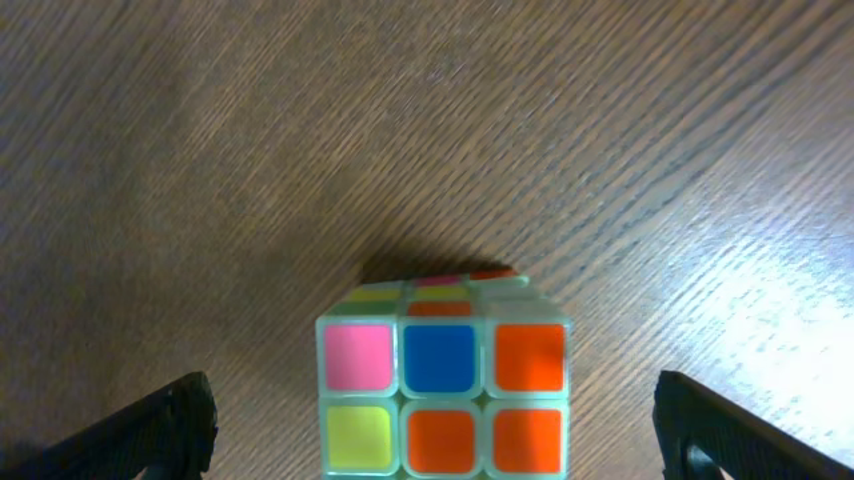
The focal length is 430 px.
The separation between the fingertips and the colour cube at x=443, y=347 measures 1.2 centimetres.
